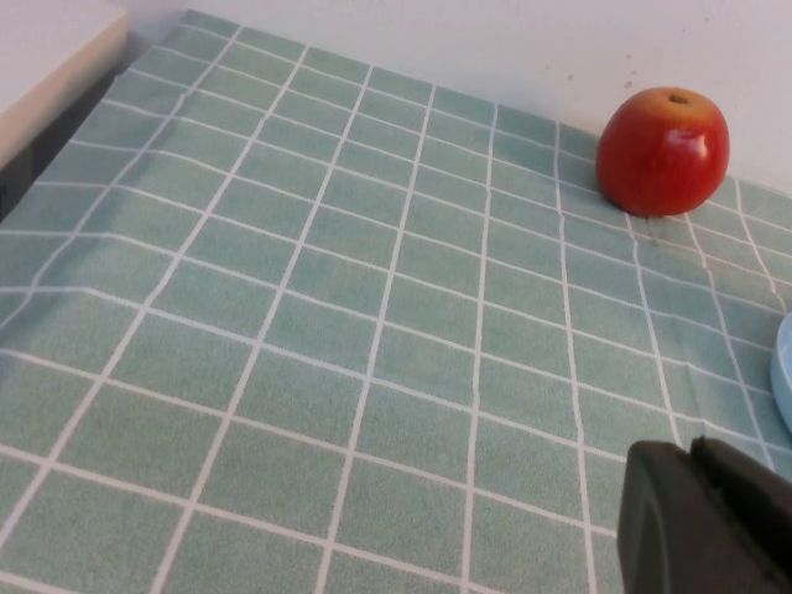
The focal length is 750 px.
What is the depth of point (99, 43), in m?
0.48
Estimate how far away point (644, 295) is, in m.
0.42
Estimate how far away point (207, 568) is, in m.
0.23
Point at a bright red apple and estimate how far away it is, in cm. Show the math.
Pixel: (662, 151)
Opposite edges: (662, 88), (662, 215)
Span in pixels = 215 − 88 = 127 px
Real span ≈ 7.8 cm
Distance from the camera = focal length × real span ÷ span in pixels = 750 × 7.8 ÷ 127 = 46.1 cm
